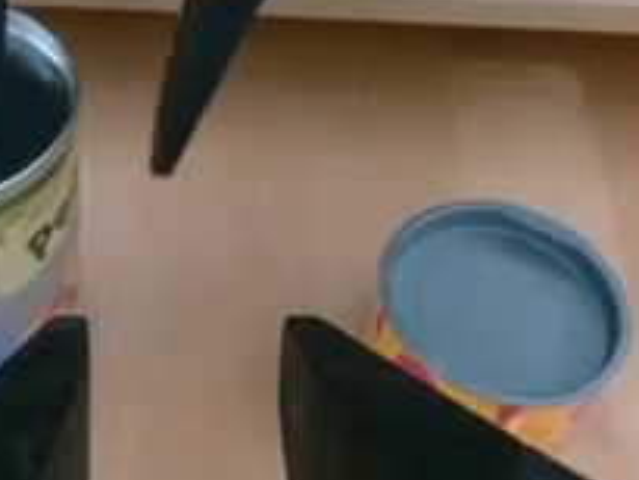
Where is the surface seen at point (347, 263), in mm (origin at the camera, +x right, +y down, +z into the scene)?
(7, 7, 330)

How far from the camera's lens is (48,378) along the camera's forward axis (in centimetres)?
8.5

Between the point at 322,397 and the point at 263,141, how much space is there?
0.272 m

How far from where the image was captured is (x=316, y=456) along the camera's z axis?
0.311ft

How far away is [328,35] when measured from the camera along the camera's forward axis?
397mm

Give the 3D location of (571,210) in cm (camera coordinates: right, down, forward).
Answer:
(8.0, -1.0, 35.9)

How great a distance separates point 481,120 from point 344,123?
0.049 metres

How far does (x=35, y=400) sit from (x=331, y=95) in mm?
306

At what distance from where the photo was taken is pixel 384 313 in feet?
0.925

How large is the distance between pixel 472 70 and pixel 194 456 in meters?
0.190

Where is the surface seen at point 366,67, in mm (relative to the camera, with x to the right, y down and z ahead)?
(16, -65, 388)

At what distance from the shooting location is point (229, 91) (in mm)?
372

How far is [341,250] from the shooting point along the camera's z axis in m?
0.334

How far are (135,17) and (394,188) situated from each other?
124 mm

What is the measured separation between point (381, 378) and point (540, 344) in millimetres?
204

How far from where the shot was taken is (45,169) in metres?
0.213

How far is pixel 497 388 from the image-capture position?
27.7 cm

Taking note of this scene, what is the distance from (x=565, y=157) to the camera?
37.4cm

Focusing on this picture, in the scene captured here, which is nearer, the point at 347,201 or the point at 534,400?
the point at 534,400
